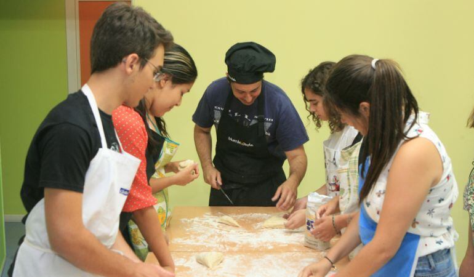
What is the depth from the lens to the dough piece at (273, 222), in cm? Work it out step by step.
Edges: (262, 222), (285, 222)
True size across the view ≈ 11.4 cm
Apparent size = 285 − 262 = 23 px
Focal length ≈ 450 px
Distance from the camera = focal length × true size / apparent size = 450 × 11.4 / 23 = 223.0 cm
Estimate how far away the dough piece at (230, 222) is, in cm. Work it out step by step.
Edges: (217, 219), (241, 226)
True size across the view ≈ 12.0 cm
Apparent size = √((241 − 217)² + (226 − 219)²) = 25 px
Distance from the camera = focal length × true size / apparent size = 450 × 12.0 / 25 = 216.0 cm
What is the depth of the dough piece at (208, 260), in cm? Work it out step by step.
Edges: (196, 261), (223, 258)
True size across the view ≈ 10.8 cm
Apparent size = √((223 − 196)² + (261 − 258)²) = 27 px
Distance from the camera = focal length × true size / apparent size = 450 × 10.8 / 27 = 180.0 cm
